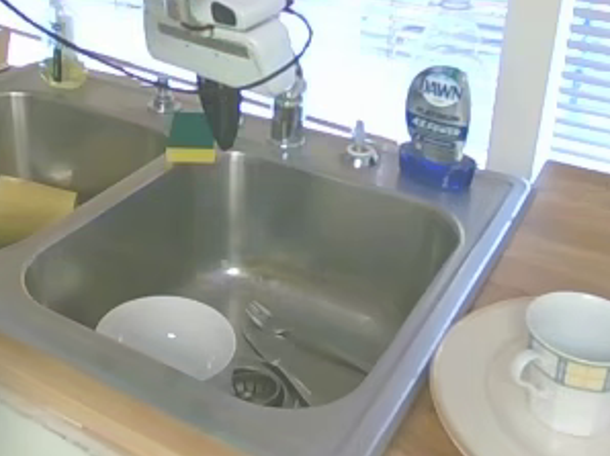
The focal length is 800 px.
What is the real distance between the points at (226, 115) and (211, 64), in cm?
6.6
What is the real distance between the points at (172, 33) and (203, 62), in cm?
5.3
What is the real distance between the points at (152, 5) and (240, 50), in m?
0.132
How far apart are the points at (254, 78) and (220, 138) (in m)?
0.124
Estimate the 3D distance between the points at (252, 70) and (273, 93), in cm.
3.0
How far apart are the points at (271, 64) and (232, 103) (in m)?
0.108
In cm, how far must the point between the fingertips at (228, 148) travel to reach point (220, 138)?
2.3
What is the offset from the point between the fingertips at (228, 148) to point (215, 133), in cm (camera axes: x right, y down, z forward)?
-1.4, -1.6, -1.5
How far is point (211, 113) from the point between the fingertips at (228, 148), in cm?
5.1
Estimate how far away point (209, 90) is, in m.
0.881
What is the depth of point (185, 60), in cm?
87.7
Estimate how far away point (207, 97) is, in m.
0.889
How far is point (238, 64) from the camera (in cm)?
81.2
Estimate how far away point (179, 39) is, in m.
0.869
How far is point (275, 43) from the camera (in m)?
0.781
